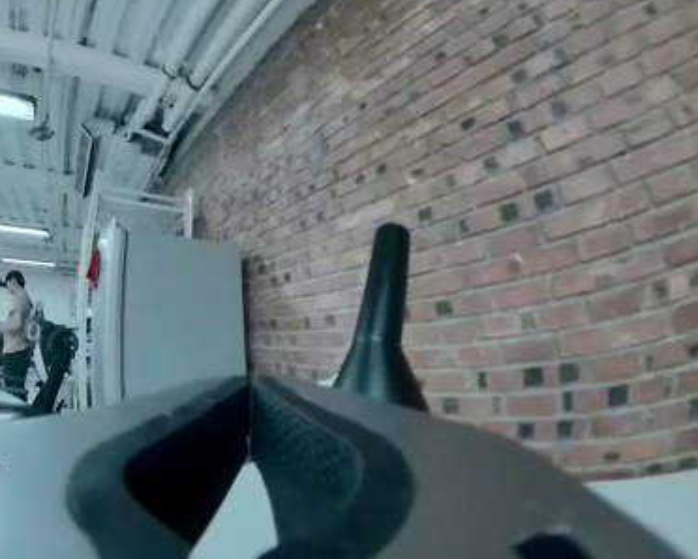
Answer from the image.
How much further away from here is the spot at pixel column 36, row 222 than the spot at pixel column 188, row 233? roughly 0.992 m
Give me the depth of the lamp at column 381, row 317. roughly 0.280 m
